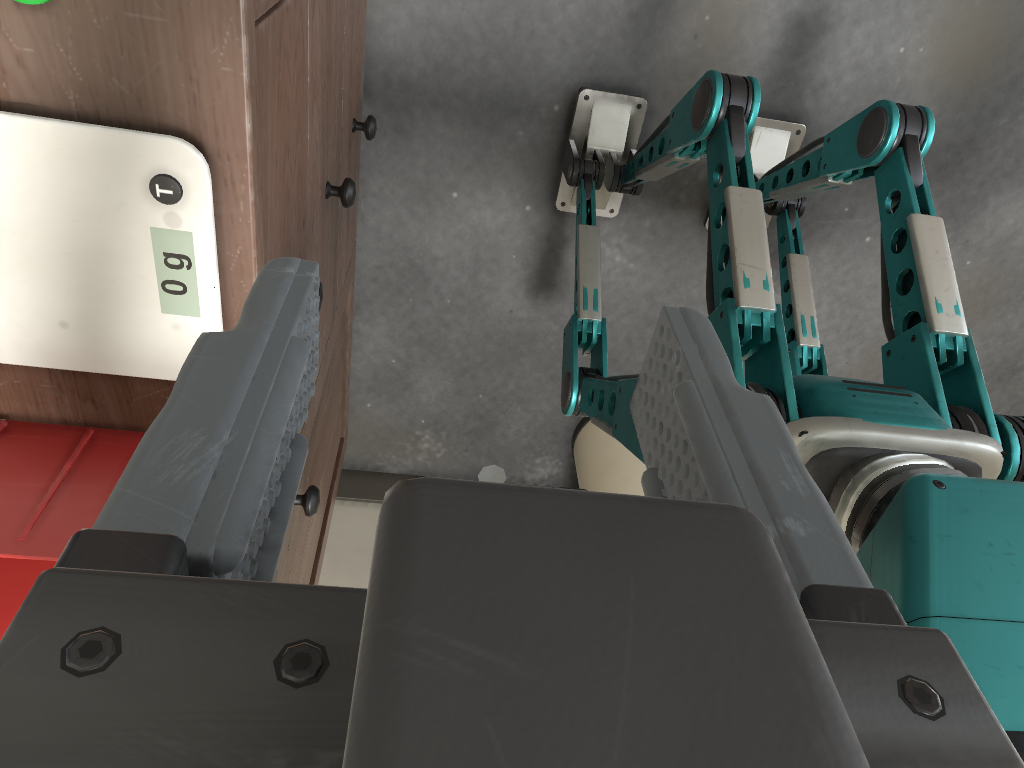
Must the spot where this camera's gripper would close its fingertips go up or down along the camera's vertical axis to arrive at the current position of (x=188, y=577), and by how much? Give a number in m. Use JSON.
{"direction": "down", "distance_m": 0.029}

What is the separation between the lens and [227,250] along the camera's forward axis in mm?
460

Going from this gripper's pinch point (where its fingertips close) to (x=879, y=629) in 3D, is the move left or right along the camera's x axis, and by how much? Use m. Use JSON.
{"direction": "right", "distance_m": 0.046}

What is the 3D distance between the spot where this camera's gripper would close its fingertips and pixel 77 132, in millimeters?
354

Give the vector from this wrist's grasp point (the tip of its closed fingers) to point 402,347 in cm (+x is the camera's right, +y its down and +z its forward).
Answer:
(-21.5, -6.4, 130.8)

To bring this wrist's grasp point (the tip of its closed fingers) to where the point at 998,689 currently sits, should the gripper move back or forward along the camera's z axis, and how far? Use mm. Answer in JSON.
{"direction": "forward", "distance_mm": 206}

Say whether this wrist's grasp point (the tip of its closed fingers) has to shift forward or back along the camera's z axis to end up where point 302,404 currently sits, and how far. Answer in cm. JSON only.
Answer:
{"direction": "back", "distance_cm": 1.9}

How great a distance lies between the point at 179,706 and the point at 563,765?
0.122 feet

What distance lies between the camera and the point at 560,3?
1.106 meters

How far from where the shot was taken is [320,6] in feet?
2.179

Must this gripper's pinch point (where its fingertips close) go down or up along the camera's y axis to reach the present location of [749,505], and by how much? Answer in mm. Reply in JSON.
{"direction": "down", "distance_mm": 28}

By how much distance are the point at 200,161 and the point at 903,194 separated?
2.324 ft

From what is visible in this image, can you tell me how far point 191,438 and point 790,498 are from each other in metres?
0.086

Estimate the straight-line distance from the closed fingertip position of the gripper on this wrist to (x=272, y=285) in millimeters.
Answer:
46

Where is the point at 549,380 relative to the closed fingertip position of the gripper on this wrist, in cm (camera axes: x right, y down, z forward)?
(8.5, 0.2, 137.5)

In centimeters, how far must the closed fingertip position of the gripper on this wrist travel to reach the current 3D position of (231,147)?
33.2

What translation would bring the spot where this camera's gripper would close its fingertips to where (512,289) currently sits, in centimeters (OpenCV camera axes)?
(0.6, -17.2, 124.1)

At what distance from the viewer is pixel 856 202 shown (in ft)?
4.347

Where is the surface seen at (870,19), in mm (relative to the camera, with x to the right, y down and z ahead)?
(563, -572, 1141)

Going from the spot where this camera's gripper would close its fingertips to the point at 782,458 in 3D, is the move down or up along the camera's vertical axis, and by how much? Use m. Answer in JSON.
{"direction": "down", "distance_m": 0.022}
